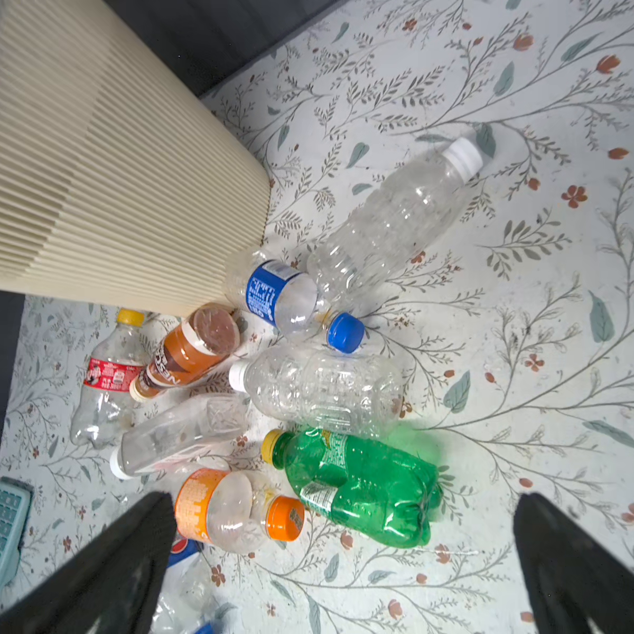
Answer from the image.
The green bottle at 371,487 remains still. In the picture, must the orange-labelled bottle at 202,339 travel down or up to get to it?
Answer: down
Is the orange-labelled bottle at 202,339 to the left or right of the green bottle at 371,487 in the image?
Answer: left
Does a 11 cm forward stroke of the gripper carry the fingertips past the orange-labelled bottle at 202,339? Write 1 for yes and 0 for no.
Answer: 0
